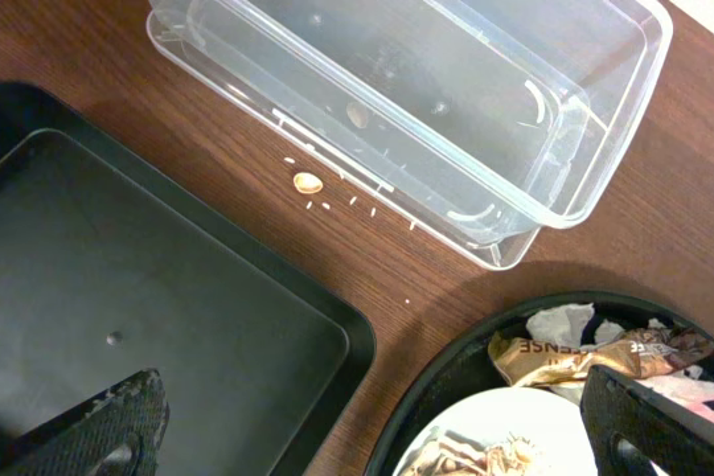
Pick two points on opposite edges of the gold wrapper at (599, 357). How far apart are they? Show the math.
Real size ≈ 15.2 cm
Edges: (492, 360), (708, 354)
Size in the image = √((708 − 492)² + (360 − 354)²) = 216 px
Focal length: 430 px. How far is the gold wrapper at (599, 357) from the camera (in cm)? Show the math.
Distance from the camera = focal length × real size ÷ size in the image = 430 × 15.2 ÷ 216 = 30.3 cm
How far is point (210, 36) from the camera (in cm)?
31.2
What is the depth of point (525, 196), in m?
0.228
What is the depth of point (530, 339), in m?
0.308
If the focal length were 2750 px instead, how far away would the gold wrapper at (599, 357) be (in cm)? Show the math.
Distance from the camera = focal length × real size ÷ size in the image = 2750 × 15.2 ÷ 216 = 193.5 cm
